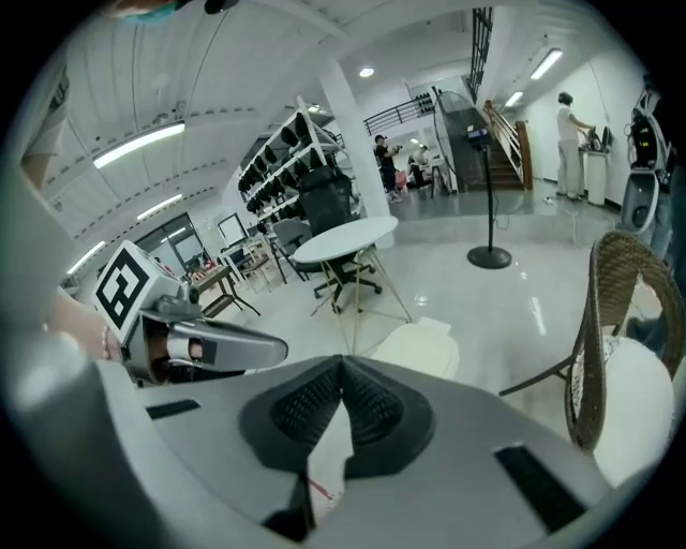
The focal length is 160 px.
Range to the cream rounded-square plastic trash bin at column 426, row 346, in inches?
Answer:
I'd estimate 16.0in.
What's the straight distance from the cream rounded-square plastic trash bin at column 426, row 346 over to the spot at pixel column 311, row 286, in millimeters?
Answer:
It's about 1590mm.
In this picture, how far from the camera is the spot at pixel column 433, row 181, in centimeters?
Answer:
279.0cm, roughly.
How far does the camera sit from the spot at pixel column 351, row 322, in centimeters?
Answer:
I'd say 116.8cm.
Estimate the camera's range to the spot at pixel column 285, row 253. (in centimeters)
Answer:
Around 189.1cm.
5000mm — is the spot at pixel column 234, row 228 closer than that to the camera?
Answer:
Yes.
